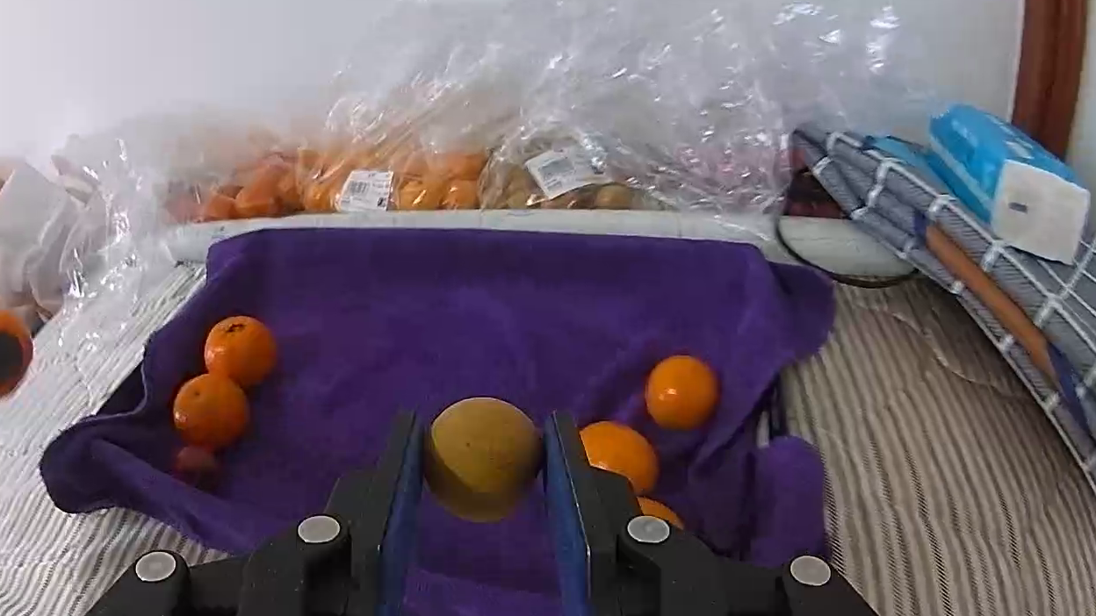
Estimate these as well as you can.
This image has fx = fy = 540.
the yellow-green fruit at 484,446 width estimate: 24 mm
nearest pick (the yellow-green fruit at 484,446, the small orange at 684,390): the yellow-green fruit
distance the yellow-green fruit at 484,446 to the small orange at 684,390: 129 mm
